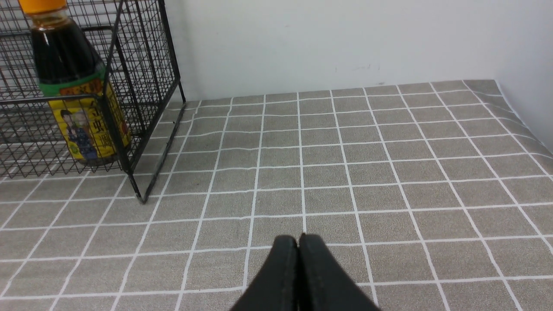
the side wall seen at x=531, y=65 camera range (centimetres): 56
Euclidean distance the surface at x=263, y=187 to the surface at x=477, y=245 (centimetres): 20
the surface at x=263, y=187 vs the surface at x=477, y=245 closest: surface at x=477, y=245
the surface at x=156, y=26 z distance from camera (centimetres): 50
